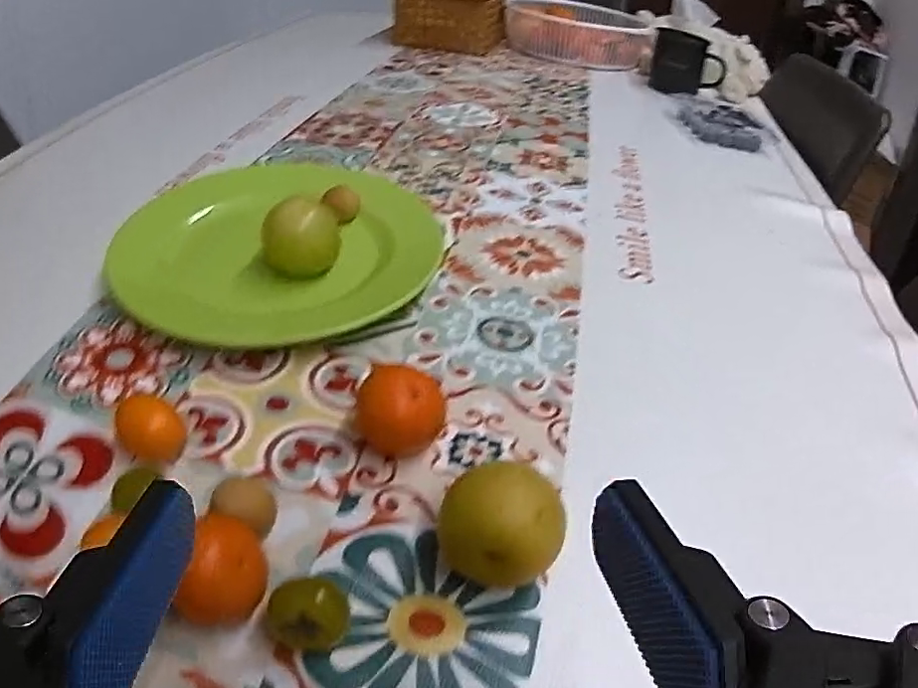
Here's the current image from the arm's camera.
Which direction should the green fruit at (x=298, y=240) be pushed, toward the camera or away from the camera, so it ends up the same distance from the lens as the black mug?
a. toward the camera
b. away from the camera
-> b.
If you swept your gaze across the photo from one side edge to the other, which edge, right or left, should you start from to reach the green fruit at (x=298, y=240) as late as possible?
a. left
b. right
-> b.
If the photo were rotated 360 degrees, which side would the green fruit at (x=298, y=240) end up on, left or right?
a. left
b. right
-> a.
